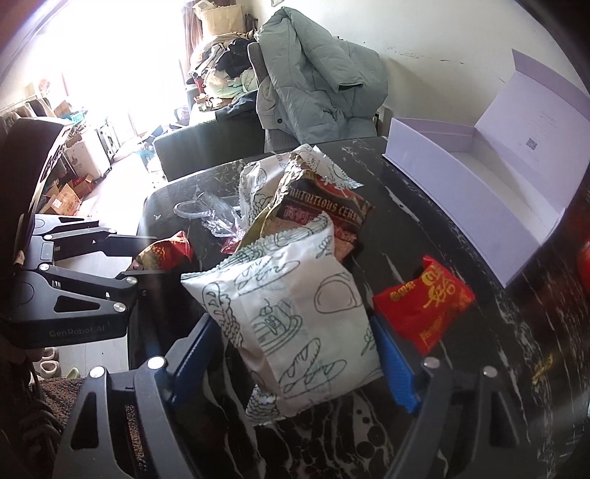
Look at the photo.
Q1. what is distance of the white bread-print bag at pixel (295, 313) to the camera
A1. 8.9 centimetres

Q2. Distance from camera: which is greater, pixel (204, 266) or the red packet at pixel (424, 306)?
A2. Pixel (204, 266)

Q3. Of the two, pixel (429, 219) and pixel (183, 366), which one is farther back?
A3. Pixel (429, 219)

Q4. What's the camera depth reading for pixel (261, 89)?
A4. 61.1 centimetres

